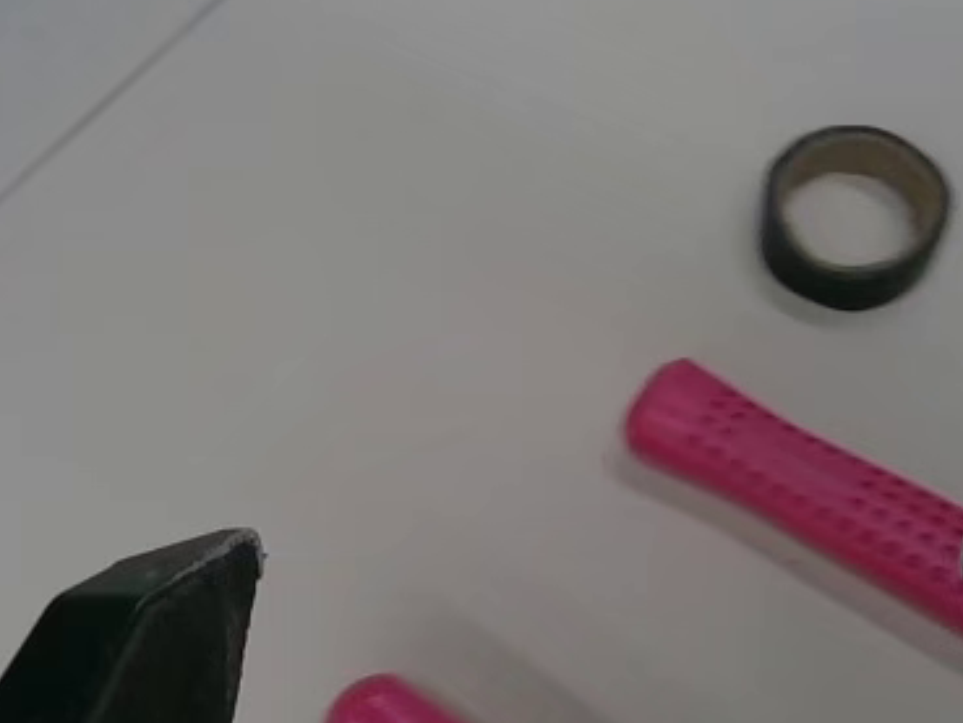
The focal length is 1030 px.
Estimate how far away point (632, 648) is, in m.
0.196
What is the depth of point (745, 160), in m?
0.238
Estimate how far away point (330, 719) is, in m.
0.185
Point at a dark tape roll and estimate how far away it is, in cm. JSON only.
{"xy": [854, 147], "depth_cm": 23.1}
